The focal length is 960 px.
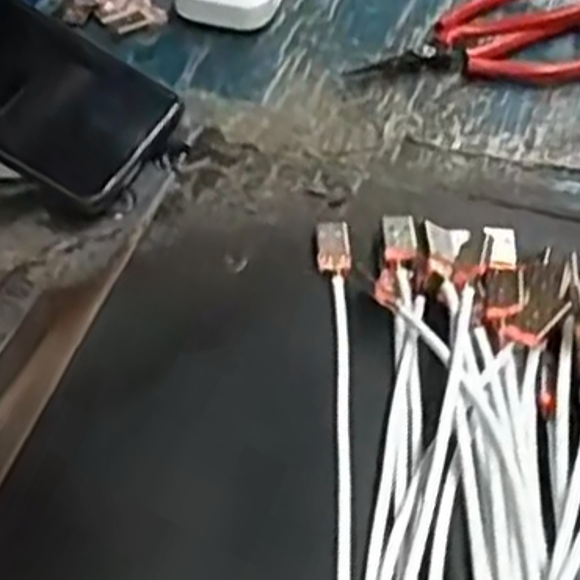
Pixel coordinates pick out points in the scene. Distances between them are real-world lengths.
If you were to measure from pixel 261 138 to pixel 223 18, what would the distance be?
81 mm

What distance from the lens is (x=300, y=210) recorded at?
37.3 centimetres

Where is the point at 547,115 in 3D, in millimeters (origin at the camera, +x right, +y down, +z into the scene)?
(110, -75, 415)

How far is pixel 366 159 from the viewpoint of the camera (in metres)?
0.40

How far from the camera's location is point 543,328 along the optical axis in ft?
1.01

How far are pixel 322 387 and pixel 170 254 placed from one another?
82mm

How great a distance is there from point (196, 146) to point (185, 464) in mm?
151

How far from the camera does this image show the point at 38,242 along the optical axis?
36.0 centimetres

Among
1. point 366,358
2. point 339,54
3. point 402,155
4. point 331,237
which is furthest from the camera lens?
point 339,54

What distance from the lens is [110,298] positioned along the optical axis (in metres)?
0.34

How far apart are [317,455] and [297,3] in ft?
0.84

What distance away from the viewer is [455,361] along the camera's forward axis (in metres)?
0.30

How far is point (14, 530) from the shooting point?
0.28m

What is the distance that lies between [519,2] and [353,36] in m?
0.08

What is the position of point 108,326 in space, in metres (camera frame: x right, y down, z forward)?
(-0.063, 0.013, 0.333)

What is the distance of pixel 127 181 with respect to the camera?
15.16 inches

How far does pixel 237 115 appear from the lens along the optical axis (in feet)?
1.36

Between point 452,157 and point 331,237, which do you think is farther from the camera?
point 452,157

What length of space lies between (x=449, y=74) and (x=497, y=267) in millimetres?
123

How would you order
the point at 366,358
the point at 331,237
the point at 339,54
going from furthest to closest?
the point at 339,54 > the point at 331,237 > the point at 366,358

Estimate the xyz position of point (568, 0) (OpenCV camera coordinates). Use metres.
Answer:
(0.132, -0.138, 0.462)

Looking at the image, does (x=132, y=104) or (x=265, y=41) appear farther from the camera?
(x=265, y=41)

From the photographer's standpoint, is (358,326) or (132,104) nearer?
(358,326)
